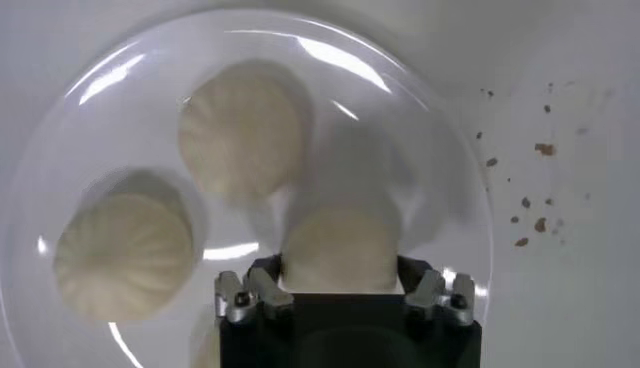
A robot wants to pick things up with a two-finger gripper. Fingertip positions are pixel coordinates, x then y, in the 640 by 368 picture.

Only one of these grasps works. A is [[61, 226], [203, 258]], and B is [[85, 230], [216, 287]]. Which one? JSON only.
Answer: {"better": "A", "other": "finger_hits_object"}

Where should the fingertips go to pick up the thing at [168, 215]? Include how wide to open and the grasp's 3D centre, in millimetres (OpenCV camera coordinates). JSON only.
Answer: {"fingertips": [[87, 196], [176, 305]], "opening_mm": 90, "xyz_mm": [-124, 42, 214]}

